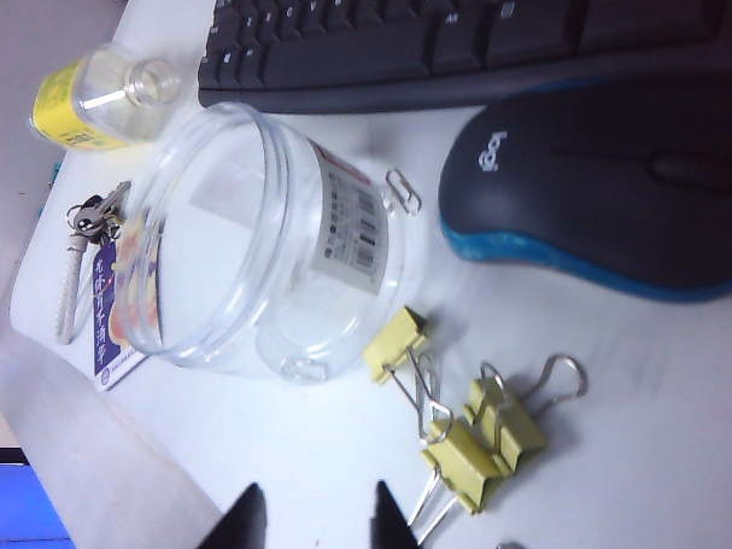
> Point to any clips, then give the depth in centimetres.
469,439, 16.7 cm
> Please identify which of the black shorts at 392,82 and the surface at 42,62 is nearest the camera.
Not in view.
